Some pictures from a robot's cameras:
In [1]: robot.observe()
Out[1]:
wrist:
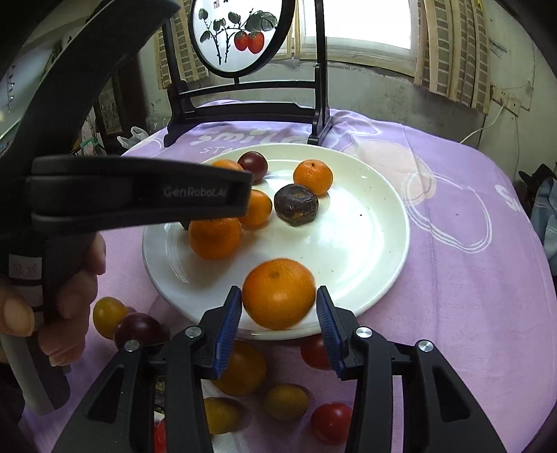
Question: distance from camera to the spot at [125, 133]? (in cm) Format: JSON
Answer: {"value_cm": 107.9}

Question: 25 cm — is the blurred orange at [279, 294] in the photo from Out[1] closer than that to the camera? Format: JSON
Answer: {"value": true}

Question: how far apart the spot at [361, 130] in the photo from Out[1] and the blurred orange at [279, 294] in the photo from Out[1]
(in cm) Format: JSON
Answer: {"value_cm": 39.0}

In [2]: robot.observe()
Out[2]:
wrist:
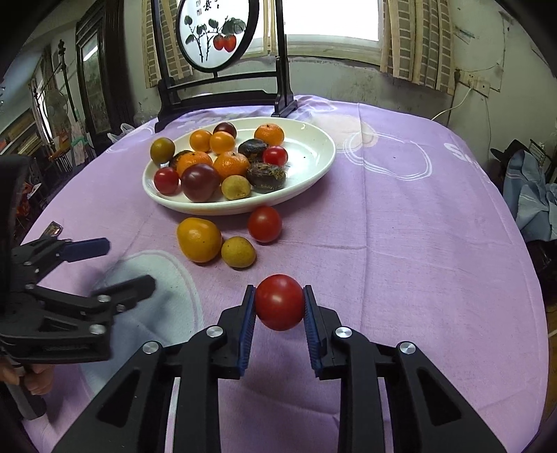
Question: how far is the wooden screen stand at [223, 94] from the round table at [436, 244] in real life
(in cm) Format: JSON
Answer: {"value_cm": 53.5}

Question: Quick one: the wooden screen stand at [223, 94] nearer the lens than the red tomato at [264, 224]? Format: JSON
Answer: {"value": false}

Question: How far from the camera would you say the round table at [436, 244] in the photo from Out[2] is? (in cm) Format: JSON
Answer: {"value_cm": 17.5}

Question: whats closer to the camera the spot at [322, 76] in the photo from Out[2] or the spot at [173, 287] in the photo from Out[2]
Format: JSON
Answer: {"value": "spot at [173, 287] in the photo from Out[2]"}

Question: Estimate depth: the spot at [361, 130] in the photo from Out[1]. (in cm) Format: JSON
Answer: {"value_cm": 36.7}

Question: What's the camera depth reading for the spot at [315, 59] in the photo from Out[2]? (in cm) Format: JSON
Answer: {"value_cm": 74.6}

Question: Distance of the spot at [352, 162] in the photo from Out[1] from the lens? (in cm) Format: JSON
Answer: {"value_cm": 24.6}

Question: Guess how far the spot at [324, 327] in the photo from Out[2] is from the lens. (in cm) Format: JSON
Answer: {"value_cm": 8.2}

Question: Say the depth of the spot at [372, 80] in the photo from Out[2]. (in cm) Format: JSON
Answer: {"value_cm": 73.6}

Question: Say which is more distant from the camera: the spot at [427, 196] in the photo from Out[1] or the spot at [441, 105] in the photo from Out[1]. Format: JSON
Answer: {"value": "spot at [441, 105] in the photo from Out[1]"}

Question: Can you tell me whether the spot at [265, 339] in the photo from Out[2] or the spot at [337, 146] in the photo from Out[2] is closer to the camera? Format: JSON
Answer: {"value": "spot at [265, 339] in the photo from Out[2]"}

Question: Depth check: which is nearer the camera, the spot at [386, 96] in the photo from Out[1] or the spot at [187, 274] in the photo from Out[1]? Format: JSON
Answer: {"value": "spot at [187, 274] in the photo from Out[1]"}

